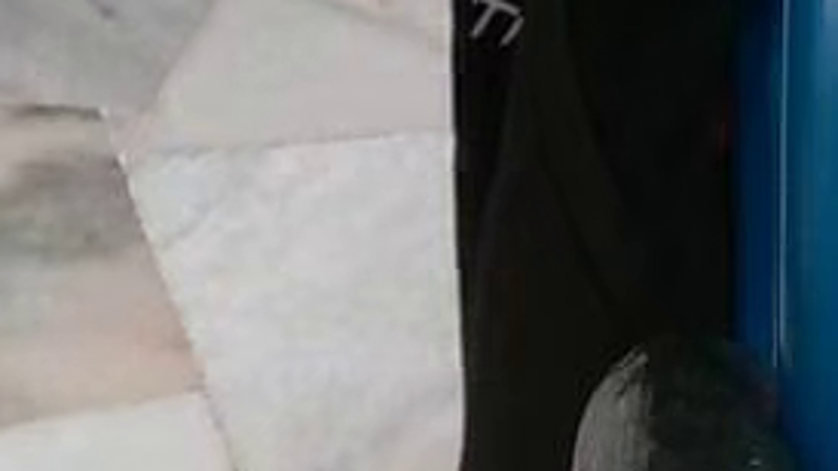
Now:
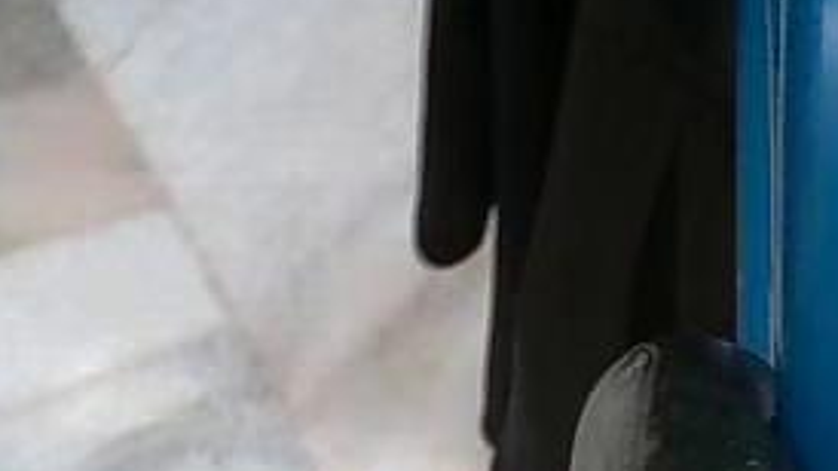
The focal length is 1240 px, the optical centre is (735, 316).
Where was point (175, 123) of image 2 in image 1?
[224, 307]
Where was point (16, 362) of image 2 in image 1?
out of view
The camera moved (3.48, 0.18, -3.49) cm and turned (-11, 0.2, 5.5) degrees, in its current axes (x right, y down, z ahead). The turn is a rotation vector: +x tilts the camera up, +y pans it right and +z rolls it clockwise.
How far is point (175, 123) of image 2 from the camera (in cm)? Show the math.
Same point in image 1: (224, 307)
Lens distortion: small
Without the rotation = (224, 307) rotated by (11, -0.2, -5.5) degrees = (201, 117)
Parallax in x = 201 - 175 = 26 px
Pixels from centre = 201 - 735 = -534 px
Depth = (focal length * move right - pixels from centre * move ahead) / parallax = (1240 * 3.48 - (-534) * (-3.49)) / 26 = (4315.2 - 1863.66) / 26 = 2451.54 / 26 = 94.3 cm
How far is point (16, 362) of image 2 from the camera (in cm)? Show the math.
Same point in image 1: out of view, so can't triangulate
Estimated depth ≈ 86.0 cm
